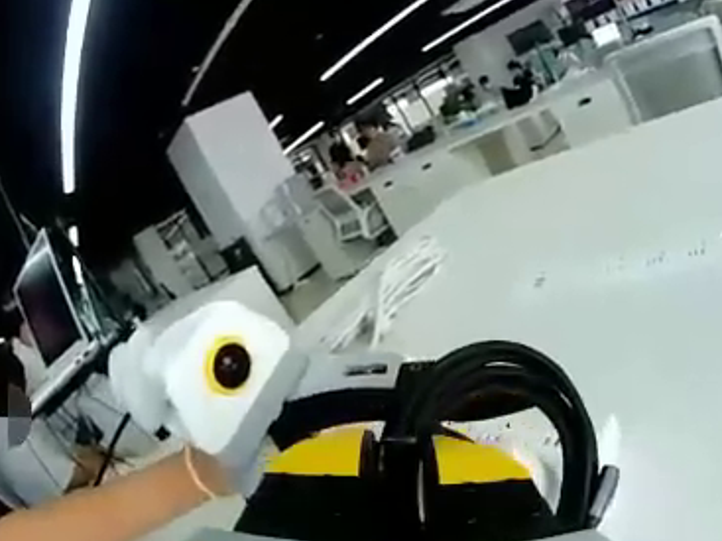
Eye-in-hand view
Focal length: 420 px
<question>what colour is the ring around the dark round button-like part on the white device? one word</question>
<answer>Yellow</answer>
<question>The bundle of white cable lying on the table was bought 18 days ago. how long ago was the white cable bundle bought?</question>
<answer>It was bought 18 days ago.</answer>
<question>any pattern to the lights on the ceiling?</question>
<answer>Long bright strips</answer>
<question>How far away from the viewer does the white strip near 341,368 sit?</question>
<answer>About 0.219 m</answer>
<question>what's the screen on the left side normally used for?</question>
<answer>It's used for displaying output from a computer.</answer>
